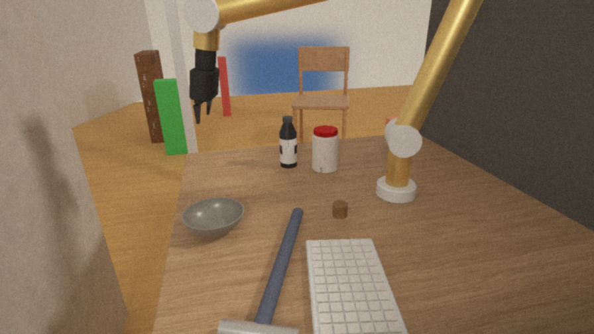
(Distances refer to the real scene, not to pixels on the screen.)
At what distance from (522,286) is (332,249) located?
0.316 meters

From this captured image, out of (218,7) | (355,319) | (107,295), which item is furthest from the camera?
(107,295)

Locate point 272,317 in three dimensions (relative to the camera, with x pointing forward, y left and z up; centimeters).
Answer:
(48.2, 3.6, -21.8)

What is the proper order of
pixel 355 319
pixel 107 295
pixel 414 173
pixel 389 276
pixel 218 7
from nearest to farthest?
pixel 355 319, pixel 389 276, pixel 218 7, pixel 414 173, pixel 107 295

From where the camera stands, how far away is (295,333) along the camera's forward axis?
0.445 m

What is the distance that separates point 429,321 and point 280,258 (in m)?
0.251

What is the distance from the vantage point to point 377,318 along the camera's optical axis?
476 mm

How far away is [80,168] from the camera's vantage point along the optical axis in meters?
1.047

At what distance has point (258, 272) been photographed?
0.590m

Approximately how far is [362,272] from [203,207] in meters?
0.381

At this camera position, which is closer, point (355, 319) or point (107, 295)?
point (355, 319)

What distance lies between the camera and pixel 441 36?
663 millimetres

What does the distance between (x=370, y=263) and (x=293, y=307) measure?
0.512 ft

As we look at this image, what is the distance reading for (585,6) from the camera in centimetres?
65.6

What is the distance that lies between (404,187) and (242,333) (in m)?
0.512

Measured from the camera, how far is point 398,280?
22.29 inches

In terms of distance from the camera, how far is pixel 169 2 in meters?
1.854

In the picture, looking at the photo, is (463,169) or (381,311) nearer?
(381,311)

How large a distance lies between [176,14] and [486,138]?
5.672ft

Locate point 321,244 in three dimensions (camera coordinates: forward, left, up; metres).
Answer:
(0.631, -0.047, -0.148)

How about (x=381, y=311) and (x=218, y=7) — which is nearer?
(x=381, y=311)

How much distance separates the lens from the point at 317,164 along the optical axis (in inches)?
37.25

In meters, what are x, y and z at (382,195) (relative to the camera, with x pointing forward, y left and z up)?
(0.809, -0.207, -0.070)
